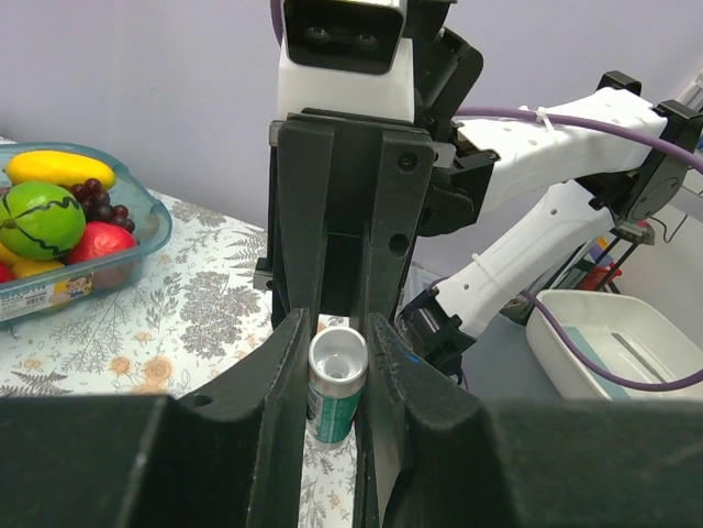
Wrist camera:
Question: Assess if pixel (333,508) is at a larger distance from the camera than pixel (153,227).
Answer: No.

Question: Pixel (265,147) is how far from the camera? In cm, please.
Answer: 70.1

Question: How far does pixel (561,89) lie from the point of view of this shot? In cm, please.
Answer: 60.8

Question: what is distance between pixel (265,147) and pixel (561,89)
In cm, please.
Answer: 45.2

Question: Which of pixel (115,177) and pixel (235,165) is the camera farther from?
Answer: pixel (235,165)

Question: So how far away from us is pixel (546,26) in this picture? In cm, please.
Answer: 56.5

